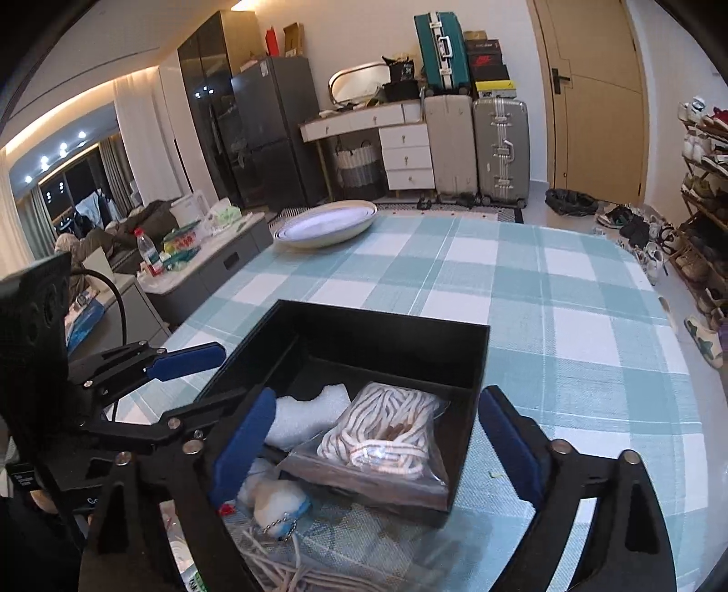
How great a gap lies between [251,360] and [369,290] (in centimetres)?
18.5

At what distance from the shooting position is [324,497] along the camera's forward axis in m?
0.168

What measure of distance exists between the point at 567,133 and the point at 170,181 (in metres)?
4.192

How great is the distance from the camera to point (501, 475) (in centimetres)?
15.8

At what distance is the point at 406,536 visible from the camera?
0.456ft

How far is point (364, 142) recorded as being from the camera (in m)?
1.981

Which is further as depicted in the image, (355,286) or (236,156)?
(236,156)

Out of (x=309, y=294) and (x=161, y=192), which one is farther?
(x=161, y=192)

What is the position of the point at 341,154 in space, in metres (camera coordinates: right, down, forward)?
(-0.269, -1.195, 1.824)

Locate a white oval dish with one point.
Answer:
(326, 223)

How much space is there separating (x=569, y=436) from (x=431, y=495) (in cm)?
13.9

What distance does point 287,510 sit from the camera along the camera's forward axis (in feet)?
0.393

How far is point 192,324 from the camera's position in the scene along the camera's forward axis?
370 mm

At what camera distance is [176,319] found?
79.6 centimetres

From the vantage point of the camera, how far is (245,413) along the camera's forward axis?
8.6cm

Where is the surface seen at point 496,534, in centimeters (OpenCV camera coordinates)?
(7.7, 14.2, 12.6)

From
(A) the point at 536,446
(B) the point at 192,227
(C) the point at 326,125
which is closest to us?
(A) the point at 536,446

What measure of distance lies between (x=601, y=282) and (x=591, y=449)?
9.66 inches

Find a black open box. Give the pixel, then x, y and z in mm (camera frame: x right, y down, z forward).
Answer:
(382, 326), at (4, 8, 205)
